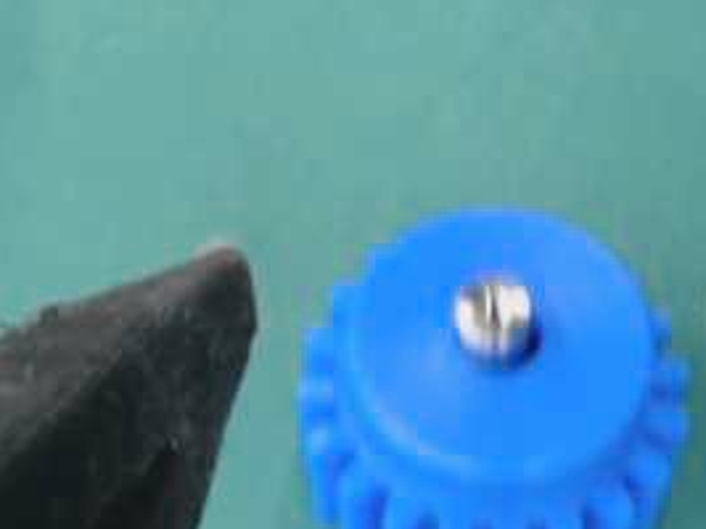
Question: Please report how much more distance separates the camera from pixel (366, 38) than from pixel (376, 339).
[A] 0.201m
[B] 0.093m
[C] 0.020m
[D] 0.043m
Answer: B

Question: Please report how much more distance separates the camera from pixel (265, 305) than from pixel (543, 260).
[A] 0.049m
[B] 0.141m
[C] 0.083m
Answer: A

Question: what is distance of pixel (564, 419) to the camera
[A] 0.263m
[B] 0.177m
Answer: A

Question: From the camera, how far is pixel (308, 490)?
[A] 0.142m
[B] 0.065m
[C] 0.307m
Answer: C

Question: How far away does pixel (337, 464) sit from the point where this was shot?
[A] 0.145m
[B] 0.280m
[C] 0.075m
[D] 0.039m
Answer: B

